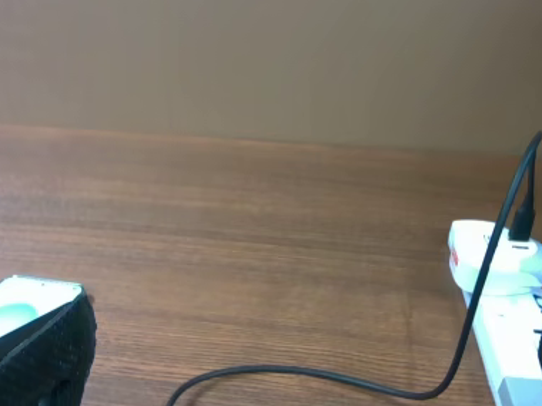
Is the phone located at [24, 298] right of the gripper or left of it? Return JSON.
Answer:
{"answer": "left"}
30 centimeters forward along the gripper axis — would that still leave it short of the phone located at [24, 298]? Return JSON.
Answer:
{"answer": false}
